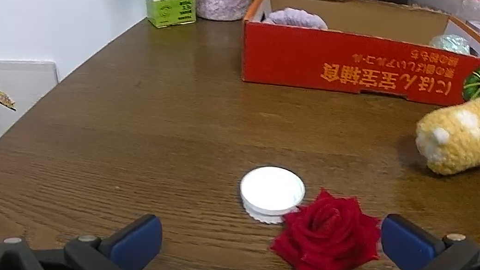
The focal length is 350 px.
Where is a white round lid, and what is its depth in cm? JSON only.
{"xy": [272, 187], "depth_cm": 22.0}
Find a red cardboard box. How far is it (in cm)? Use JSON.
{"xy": [361, 64], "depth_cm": 35.1}
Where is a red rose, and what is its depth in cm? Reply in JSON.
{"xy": [329, 240], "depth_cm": 17.0}
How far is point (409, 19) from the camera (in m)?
0.525
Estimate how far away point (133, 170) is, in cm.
24.7
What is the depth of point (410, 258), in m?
0.112
